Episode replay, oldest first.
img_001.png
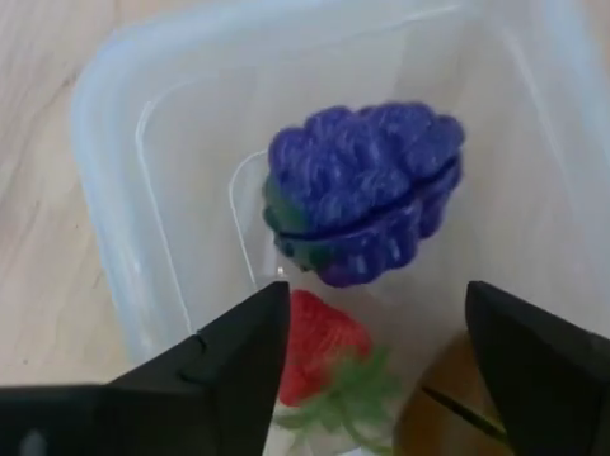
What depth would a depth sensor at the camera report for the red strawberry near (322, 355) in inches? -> 4.4
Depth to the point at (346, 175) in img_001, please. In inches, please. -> 3.9
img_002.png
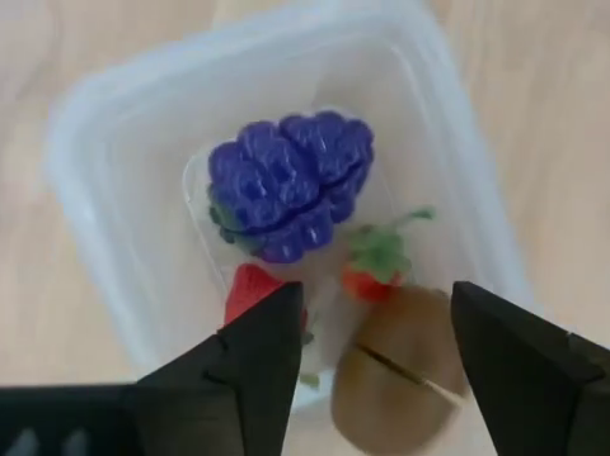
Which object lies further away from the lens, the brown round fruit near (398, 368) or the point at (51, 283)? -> point at (51, 283)
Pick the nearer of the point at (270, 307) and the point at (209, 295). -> point at (270, 307)
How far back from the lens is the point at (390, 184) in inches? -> 7.0
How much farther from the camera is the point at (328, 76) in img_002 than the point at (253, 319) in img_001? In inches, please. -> 3.6
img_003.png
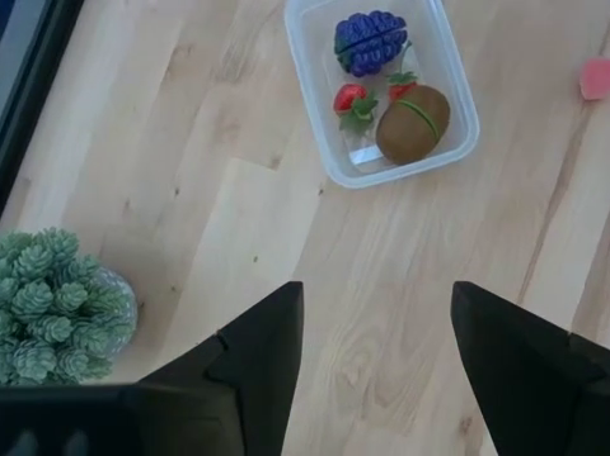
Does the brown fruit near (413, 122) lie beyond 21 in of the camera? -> No.
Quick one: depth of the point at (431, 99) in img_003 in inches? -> 12.3
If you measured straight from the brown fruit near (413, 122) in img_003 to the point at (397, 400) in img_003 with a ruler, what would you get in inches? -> 9.1
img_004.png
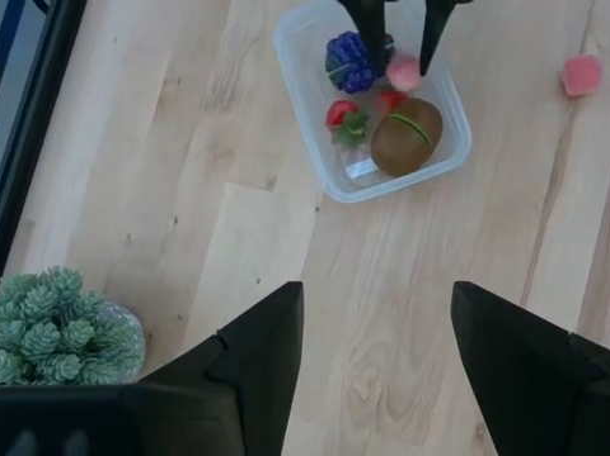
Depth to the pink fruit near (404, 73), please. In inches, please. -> 13.3
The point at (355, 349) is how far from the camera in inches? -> 14.0
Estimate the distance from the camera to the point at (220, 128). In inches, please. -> 16.0
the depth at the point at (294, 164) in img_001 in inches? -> 4.0
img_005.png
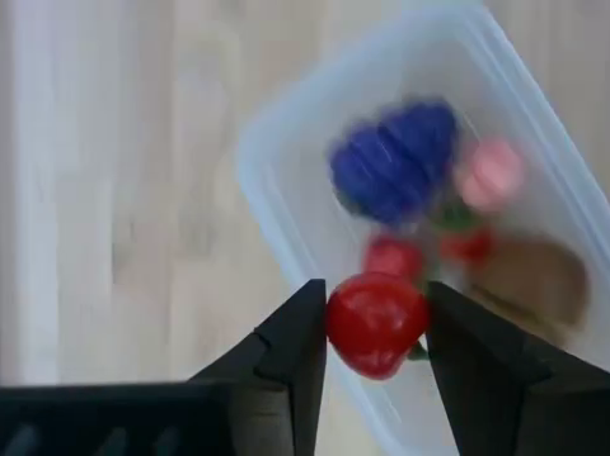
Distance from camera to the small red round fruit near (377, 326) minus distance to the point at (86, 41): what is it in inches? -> -7.6
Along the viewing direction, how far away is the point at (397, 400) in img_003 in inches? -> 13.4
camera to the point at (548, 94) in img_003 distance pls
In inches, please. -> 13.3
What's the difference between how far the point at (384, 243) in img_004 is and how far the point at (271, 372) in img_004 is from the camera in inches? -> 11.1
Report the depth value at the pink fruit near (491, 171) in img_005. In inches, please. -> 6.5
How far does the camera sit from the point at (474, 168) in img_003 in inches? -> 13.6
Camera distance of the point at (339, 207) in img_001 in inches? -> 3.9
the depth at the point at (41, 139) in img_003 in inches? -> 17.2
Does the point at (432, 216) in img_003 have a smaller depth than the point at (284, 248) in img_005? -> No.
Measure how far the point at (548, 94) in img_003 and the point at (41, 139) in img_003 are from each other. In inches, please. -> 19.1
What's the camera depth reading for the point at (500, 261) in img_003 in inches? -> 13.1
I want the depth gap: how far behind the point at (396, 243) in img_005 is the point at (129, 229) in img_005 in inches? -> 3.4
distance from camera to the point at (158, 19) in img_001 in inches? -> 6.0
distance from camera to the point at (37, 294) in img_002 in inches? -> 6.8
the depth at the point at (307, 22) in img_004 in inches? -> 13.8
